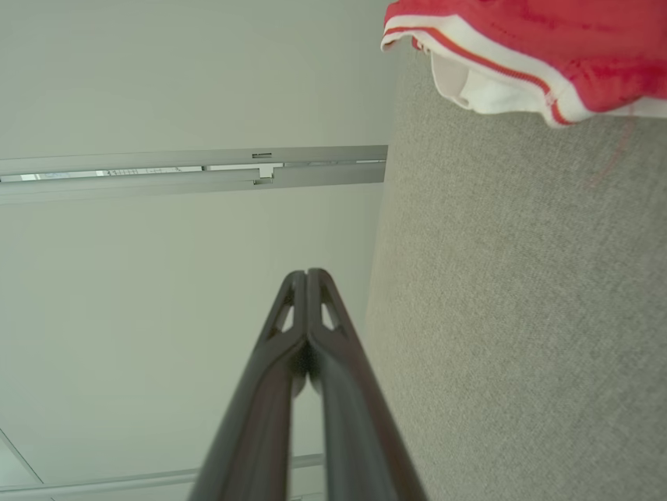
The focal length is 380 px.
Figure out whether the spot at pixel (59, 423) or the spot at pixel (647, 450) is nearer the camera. spot at pixel (647, 450)
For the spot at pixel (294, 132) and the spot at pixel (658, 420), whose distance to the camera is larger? spot at pixel (294, 132)
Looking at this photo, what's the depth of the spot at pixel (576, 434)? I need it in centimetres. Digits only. 17.2
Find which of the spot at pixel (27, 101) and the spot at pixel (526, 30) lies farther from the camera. spot at pixel (27, 101)
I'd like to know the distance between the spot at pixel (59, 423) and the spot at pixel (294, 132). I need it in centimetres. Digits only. 89.4
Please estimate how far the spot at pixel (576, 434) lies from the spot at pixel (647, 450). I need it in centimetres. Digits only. 3.2
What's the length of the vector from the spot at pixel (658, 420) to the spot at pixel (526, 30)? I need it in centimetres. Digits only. 14.0
